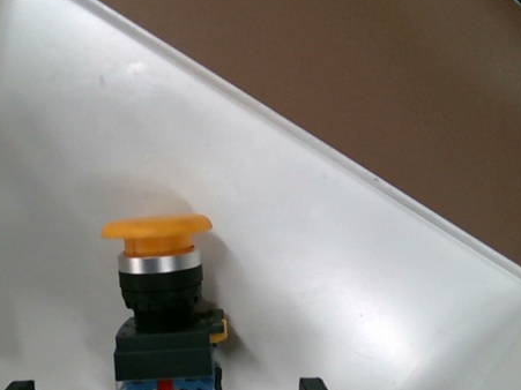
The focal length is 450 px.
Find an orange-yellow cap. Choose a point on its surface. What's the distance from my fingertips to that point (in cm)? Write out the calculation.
Where the fingertips would meet: at (167, 387), depth: about 16.4 cm
Orange-yellow cap: at (151, 237), depth: about 14.4 cm
Forward = object depth - fingertip depth = 14.4 - 16.4 = -2.0 cm
Right of the fingertips: about -0.3 cm
Down from the fingertips: about -5.6 cm
Total distance = sqrt(forward^2 + right^2 + down^2) = sqrt((-2.0)^2 + (-0.3)^2 + (-5.6)^2) = 6.0 cm
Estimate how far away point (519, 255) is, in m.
0.372
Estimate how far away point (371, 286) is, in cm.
17.0
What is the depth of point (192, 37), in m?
0.387
